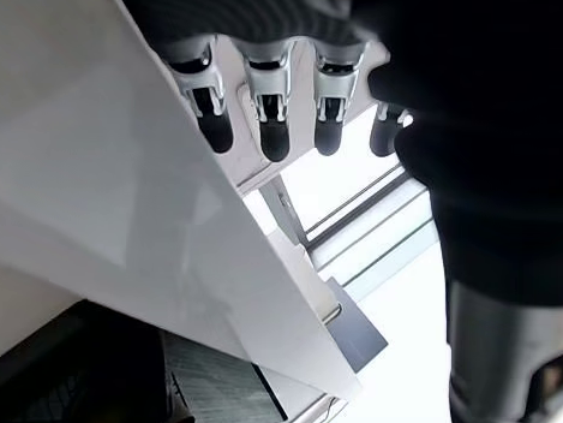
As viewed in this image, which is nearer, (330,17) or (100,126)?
(330,17)

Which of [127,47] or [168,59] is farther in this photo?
[168,59]

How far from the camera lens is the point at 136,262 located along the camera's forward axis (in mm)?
132

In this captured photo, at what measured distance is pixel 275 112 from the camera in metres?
0.164

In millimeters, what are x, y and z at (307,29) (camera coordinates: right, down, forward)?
(5, -36, 76)

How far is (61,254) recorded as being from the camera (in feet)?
0.379

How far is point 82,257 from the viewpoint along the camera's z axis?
12.0 cm

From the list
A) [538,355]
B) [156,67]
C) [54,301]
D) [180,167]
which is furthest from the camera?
[54,301]

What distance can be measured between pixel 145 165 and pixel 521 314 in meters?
0.092

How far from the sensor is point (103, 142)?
93mm

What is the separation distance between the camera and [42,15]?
73 mm

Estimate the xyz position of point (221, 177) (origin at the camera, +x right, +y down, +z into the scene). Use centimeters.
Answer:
(-1.8, -1.0, 11.8)

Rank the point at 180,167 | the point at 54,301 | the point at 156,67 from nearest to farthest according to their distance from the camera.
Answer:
the point at 156,67
the point at 180,167
the point at 54,301

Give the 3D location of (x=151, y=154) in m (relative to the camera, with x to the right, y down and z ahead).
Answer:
(-0.033, -0.014, 0.101)

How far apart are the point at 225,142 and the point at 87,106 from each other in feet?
0.284

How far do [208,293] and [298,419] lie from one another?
2.126ft

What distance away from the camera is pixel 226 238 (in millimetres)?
144

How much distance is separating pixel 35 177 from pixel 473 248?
95mm

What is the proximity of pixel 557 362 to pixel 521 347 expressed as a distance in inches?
0.41

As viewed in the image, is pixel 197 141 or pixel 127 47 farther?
pixel 197 141

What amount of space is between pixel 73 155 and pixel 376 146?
0.111 metres

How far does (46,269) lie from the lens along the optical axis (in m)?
0.118

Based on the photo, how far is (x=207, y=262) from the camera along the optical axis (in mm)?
151
